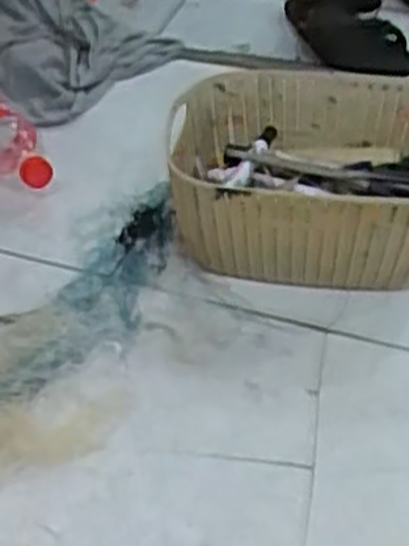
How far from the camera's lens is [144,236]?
2.588 feet

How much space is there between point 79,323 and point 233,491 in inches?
7.77

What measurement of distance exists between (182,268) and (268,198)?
123 millimetres

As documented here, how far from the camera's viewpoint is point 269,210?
696 mm

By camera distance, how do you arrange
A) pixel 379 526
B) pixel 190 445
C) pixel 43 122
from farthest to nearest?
pixel 43 122 > pixel 190 445 > pixel 379 526

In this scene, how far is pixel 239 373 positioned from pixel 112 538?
0.561 feet

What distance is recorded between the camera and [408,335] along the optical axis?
716 millimetres

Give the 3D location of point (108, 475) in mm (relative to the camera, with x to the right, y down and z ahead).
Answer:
(-72, 151, 633)

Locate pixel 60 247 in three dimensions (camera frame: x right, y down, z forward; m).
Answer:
(-0.136, -0.024, 0.820)

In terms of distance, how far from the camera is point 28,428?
64.7cm

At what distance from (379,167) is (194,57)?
1.373 feet

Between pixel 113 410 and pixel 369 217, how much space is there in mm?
247

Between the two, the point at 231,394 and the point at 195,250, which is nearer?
the point at 231,394

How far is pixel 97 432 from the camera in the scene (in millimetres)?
653

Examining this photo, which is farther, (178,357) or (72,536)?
(178,357)

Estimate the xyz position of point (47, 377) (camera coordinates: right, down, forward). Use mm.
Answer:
(-126, 84, 687)

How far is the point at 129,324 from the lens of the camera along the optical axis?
729 millimetres

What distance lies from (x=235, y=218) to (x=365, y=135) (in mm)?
188

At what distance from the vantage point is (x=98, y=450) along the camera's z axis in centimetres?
64.3

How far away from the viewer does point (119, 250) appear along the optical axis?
0.790 meters

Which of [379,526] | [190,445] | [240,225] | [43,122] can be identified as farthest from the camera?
[43,122]

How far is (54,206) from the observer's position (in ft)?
2.820

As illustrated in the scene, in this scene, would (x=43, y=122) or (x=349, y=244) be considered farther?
(x=43, y=122)
